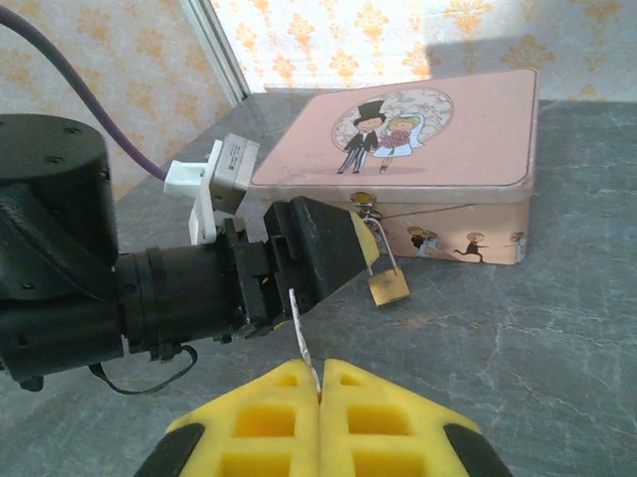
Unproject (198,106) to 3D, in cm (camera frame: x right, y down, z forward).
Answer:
(-25.4, -26.4, 79.4)

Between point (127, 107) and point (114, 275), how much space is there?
60.8cm

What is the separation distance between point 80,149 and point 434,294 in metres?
0.267

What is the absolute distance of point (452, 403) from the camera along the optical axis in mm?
258

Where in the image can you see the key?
(304, 343)

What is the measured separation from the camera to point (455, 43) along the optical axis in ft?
1.698

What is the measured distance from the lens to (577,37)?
434mm

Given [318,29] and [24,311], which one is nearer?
[24,311]

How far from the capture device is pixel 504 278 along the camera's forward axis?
31.2 cm

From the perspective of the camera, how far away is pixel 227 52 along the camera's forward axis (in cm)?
78.4

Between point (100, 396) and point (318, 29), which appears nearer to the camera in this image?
point (100, 396)

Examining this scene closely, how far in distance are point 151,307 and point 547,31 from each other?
50.9 cm

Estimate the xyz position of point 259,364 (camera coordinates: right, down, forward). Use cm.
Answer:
(-5.3, 10.9, 32.8)

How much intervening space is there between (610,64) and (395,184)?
334mm

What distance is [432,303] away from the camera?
31.7 centimetres

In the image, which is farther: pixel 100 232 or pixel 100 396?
pixel 100 396

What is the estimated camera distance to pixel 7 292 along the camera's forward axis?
159 mm

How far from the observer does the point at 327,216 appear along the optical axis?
22.3 cm

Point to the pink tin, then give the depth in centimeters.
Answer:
[448, 149], 31.4 centimeters
